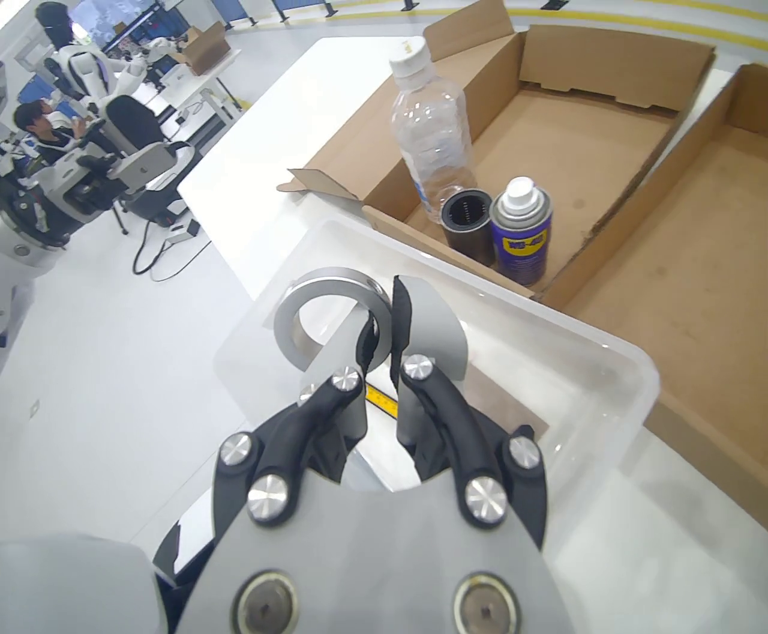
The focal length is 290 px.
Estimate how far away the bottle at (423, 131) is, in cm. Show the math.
Real span ~ 6.5 cm
Edges: (394, 136), (469, 125)
Span in the image = sqrt((469 - 394)**2 + (136 - 125)**2) = 76 px
Depth = focal length * real span / span in the image = 290 * 6.5 / 76 = 24.8 cm
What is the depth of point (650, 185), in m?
0.222
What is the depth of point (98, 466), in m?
1.586
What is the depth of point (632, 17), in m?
1.412
